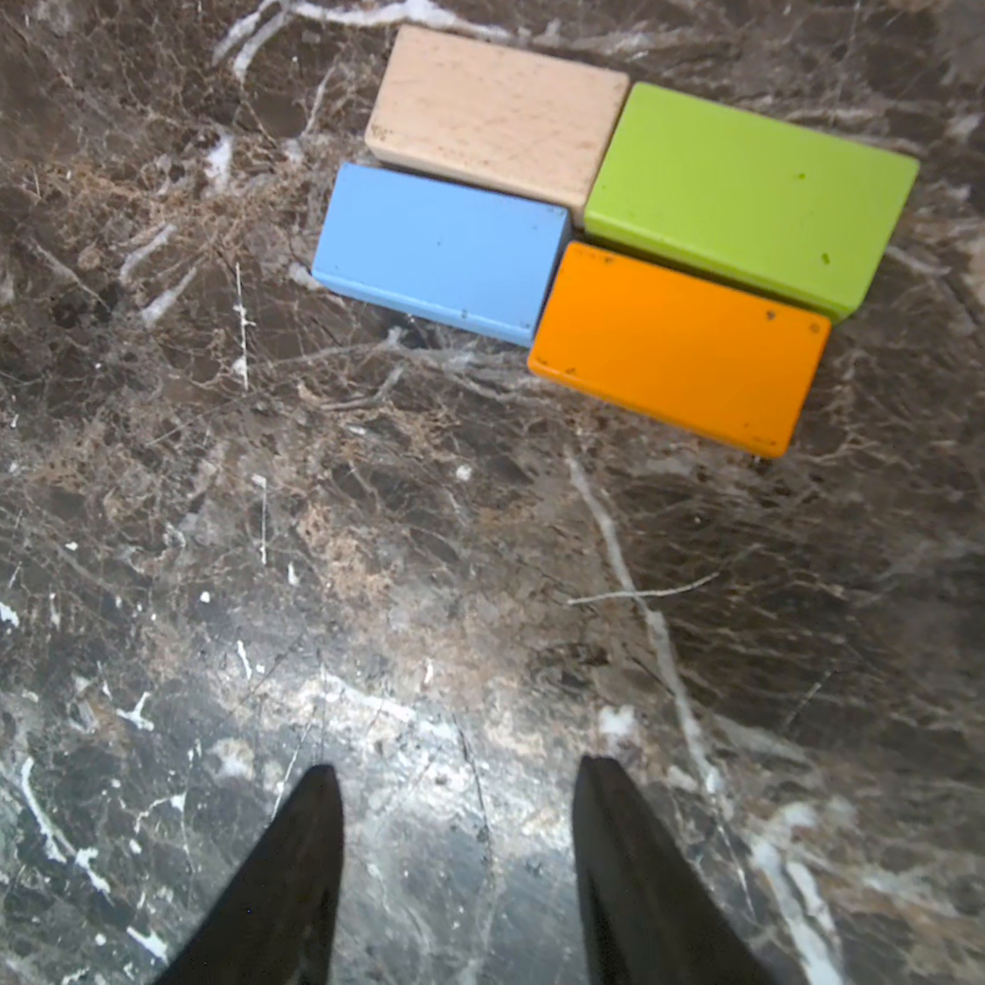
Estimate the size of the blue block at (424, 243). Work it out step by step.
Actual size ≈ 6.0 cm
Endpoints: (325, 216), (551, 279)
Size in pixels = √((551 − 325)² + (279 − 216)²) = 235 px
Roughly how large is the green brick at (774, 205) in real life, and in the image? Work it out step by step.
Actual size ≈ 6.0 cm
Endpoints: (608, 149), (887, 244)
Size in pixels = √((887 − 608)² + (244 − 149)²) = 295 px
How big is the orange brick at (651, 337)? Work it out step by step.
Actual size ≈ 5.7 cm
Endpoints: (548, 301), (807, 391)
Size in pixels = √((807 − 548)² + (391 − 301)²) = 274 px
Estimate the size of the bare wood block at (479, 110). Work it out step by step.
Actual size ≈ 5.8 cm
Endpoints: (383, 80), (605, 150)
Size in pixels = √((605 − 383)² + (150 − 80)²) = 233 px
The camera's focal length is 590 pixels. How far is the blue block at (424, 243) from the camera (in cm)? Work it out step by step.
Depth = focal length × actual size / size in pixels = 590 × 6.0 / 235 = 15.1 cm
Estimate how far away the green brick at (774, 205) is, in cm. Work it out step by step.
Depth = focal length × actual size / size in pixels = 590 × 6.0 / 295 = 12.0 cm
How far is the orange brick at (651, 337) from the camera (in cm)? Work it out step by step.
Depth = focal length × actual size / size in pixels = 590 × 5.7 / 274 = 12.3 cm
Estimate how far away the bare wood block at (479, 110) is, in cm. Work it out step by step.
Depth = focal length × actual size / size in pixels = 590 × 5.8 / 233 = 14.7 cm
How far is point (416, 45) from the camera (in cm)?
14.6
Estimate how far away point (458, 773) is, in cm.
15.3
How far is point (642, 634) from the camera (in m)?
0.142
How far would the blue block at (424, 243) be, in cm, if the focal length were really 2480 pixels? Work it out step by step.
Depth = focal length × actual size / size in pixels = 2480 × 6.0 / 235 = 63.3 cm
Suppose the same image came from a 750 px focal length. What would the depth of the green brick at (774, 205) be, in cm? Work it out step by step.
Depth = focal length × actual size / size in pixels = 750 × 6.0 / 295 = 15.3 cm
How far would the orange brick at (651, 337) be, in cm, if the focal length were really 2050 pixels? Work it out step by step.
Depth = focal length × actual size / size in pixels = 2050 × 5.7 / 274 = 42.6 cm
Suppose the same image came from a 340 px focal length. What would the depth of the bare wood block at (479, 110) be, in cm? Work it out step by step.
Depth = focal length × actual size / size in pixels = 340 × 5.8 / 233 = 8.5 cm
